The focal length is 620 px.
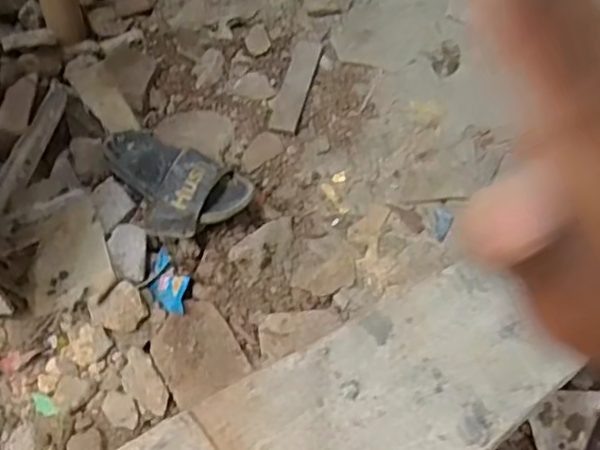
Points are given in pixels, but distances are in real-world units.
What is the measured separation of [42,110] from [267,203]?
1.408 feet

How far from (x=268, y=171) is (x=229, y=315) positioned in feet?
0.81

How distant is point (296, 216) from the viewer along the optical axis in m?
0.94

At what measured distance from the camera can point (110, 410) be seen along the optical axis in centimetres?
78.7

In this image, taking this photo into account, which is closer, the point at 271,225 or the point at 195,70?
the point at 271,225

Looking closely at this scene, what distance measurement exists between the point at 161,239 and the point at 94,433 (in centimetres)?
28.3

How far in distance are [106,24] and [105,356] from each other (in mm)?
675

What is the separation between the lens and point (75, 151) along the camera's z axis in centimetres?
98.4

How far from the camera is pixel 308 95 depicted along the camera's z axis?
1.03 metres

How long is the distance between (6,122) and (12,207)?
174 mm

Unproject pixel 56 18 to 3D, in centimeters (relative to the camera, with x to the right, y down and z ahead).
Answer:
(-43.8, -37.1, 109.2)

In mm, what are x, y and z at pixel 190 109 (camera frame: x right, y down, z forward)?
(-187, -197, 1045)

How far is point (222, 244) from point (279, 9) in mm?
519

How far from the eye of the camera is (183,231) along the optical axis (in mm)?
868

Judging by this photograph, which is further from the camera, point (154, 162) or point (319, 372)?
point (154, 162)

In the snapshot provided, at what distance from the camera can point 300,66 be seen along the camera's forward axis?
3.479 ft

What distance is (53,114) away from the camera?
1033 mm

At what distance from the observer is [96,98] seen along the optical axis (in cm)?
99.8

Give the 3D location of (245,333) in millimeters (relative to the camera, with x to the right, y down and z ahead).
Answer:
(-75, 148, 846)

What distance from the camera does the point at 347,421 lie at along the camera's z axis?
0.52 meters

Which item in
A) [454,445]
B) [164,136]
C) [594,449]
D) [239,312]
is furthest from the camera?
[164,136]

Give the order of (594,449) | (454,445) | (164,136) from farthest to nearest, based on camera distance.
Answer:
1. (164,136)
2. (594,449)
3. (454,445)

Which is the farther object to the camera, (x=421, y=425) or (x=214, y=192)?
(x=214, y=192)
